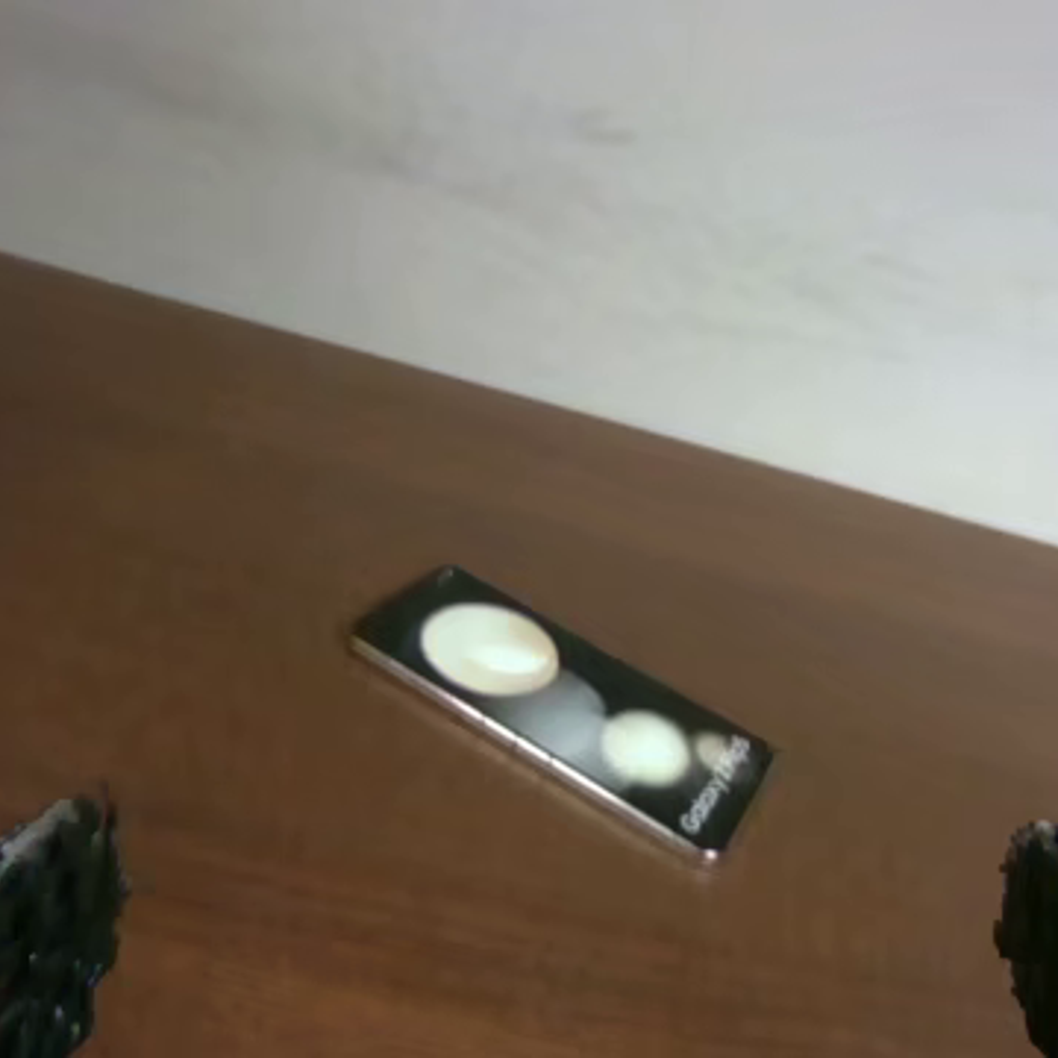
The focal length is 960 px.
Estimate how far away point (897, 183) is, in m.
0.539
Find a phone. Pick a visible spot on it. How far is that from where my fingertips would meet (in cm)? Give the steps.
Where the fingertips would meet: pixel (572, 869), depth ≈ 9.5 cm
Phone: pixel (668, 762), depth ≈ 35.7 cm
Forward = object depth - fingertip depth = 35.7 - 9.5 = 26.2 cm
Right of the fingertips ≈ 3.3 cm
Down from the fingertips ≈ 5.3 cm
Straight-line distance = √(forward² + right² + down²) = √(26.2² + 3.3² + 5.3²) = 26.9 cm
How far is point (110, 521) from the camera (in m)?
0.404
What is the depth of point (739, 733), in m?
0.381
